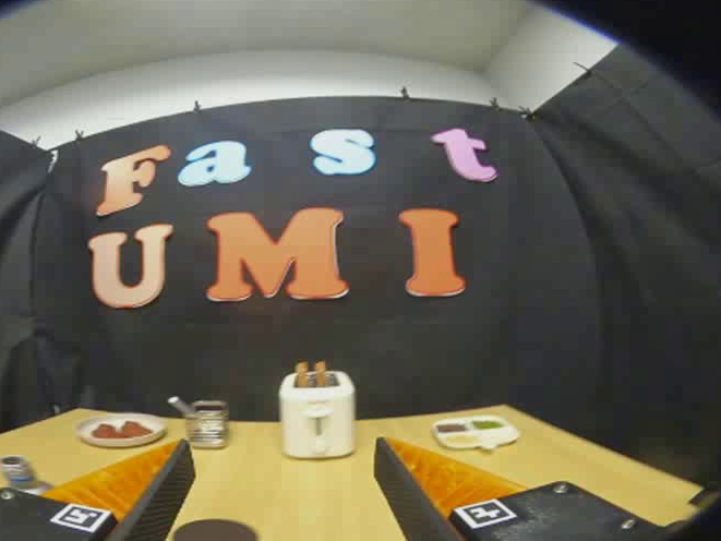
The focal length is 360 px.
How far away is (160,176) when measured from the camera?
0.887 metres

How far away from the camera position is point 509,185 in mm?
918

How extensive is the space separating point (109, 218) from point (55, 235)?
0.247m

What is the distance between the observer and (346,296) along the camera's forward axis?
84.3 cm

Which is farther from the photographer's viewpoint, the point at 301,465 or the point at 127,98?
the point at 127,98

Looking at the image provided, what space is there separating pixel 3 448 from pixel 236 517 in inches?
21.21

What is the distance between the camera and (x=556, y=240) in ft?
2.931

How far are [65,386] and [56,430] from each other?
1.070ft

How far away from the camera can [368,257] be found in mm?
861

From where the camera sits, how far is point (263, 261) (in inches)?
33.50

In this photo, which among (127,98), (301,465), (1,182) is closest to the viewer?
(301,465)

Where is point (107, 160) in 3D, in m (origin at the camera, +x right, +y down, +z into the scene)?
(-0.774, -0.452, 0.898)

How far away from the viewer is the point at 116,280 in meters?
0.830

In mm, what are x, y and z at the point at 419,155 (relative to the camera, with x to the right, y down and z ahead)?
(173, -357, 921)

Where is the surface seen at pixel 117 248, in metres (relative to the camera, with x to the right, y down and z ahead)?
(-0.677, -0.098, 0.846)

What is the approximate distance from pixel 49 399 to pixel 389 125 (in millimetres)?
1431

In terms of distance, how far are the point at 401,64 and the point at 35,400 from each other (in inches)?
74.10

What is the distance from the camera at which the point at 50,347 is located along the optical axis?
2.539 feet

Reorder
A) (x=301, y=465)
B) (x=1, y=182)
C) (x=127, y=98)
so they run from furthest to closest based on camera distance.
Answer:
1. (x=127, y=98)
2. (x=1, y=182)
3. (x=301, y=465)

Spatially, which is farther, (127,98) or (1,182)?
(127,98)

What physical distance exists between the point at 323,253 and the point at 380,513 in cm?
65.4

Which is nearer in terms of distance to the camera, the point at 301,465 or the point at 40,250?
the point at 301,465

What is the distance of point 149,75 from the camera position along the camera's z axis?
3.647 ft
